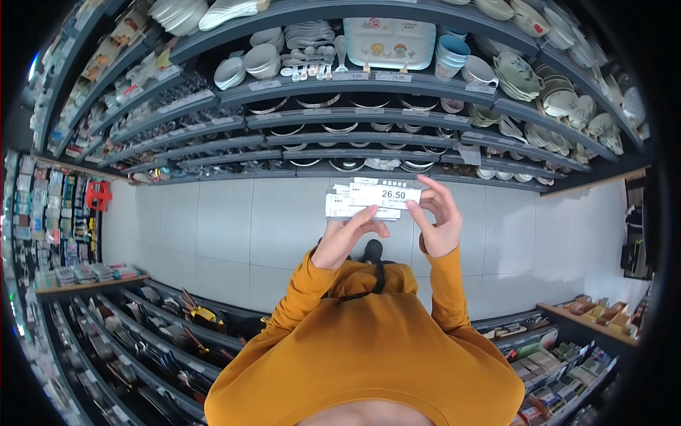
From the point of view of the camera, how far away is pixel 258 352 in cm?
25.7

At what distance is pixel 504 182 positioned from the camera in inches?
46.76

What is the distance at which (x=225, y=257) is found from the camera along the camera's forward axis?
66.00 inches

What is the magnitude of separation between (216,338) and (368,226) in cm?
143.0

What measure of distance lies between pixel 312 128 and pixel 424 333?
2.869 feet

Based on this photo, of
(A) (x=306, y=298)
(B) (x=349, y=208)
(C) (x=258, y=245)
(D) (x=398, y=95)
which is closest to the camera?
(B) (x=349, y=208)

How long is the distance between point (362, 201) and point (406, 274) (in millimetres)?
408

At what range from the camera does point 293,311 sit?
365 millimetres

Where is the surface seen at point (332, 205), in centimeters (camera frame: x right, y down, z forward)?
(0.6, -1.6, 29.3)

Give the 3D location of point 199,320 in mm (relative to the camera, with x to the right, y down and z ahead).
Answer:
(-1037, 826, 1390)

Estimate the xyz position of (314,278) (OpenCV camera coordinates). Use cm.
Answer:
(-2.2, 9.3, 32.5)

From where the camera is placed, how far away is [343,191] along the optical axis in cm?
29.0

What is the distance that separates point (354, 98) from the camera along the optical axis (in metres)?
0.712

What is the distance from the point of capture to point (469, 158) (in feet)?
3.125

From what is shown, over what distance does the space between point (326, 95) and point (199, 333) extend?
5.228ft

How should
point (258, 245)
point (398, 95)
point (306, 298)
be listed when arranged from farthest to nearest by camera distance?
point (258, 245) > point (398, 95) > point (306, 298)

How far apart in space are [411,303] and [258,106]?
2.713ft

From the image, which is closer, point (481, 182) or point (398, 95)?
point (398, 95)

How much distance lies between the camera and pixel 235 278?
160.7cm

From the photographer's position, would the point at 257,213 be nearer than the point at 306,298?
No

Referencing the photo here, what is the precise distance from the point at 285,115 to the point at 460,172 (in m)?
1.160

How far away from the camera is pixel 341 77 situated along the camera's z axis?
0.509 meters
